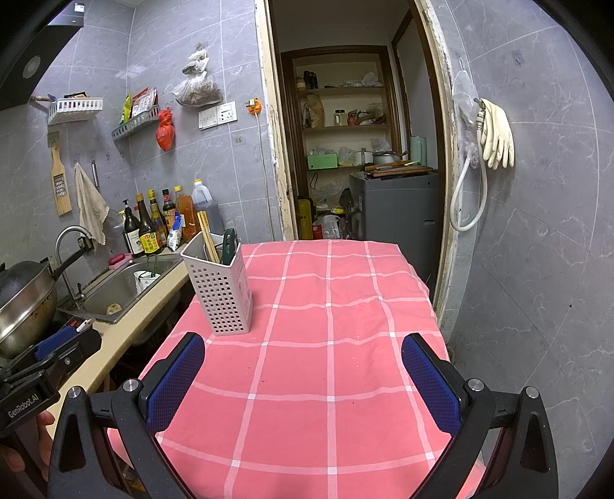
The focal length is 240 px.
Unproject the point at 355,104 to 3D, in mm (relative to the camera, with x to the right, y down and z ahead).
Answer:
(480, -1489, 1741)

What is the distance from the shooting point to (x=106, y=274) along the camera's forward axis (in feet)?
2.383

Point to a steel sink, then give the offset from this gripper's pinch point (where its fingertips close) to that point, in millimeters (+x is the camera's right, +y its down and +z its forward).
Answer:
[123,284], offset (-739, 32, 629)

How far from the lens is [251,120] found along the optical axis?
0.762 m

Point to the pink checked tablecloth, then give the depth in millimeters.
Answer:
(330, 346), 353 millimeters

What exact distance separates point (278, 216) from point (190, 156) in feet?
1.561

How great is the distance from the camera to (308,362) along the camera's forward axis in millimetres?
329

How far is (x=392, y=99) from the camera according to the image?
5.009ft

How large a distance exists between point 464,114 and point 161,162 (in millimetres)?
1283

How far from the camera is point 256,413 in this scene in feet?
0.835

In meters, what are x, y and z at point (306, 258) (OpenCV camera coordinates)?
(0.007, -0.025, 0.609)

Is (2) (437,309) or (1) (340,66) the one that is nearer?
(2) (437,309)

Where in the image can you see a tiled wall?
[537,250]

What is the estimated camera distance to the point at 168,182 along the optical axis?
90.4 cm

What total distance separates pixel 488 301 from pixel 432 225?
0.625 metres

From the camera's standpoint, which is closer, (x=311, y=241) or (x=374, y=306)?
(x=374, y=306)

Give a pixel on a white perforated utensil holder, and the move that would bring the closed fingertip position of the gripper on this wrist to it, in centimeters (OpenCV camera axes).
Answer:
(221, 290), offset (-13.1, -0.1, 22.7)

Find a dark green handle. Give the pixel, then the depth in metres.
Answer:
(229,246), 0.370 metres

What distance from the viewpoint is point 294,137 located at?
70.52 inches

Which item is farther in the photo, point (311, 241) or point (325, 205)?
point (325, 205)

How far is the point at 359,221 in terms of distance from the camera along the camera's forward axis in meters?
1.640

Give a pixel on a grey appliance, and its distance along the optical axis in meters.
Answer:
[399,207], 1.196 meters
